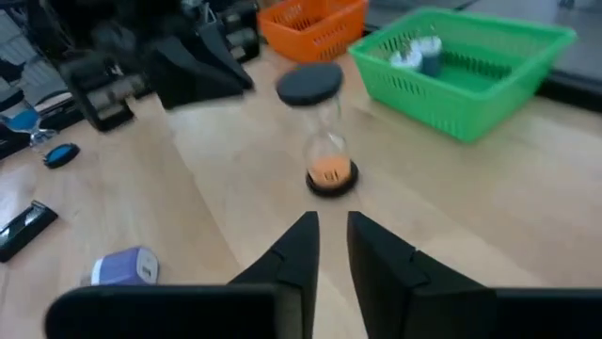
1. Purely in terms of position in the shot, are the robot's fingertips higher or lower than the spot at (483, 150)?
In the shot, the robot's fingertips appear lower than the spot at (483, 150).
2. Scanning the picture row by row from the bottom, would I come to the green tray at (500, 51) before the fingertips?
No.
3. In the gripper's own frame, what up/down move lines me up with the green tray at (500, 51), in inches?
Move 2.5 in up.
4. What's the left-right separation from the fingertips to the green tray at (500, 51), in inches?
Best guess: 7.1 in to the right.
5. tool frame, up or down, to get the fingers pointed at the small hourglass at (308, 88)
Move the gripper up.
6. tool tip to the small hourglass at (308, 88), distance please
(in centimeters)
Distance is 11.5 cm.
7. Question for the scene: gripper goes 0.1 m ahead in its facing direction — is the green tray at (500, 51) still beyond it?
Yes.
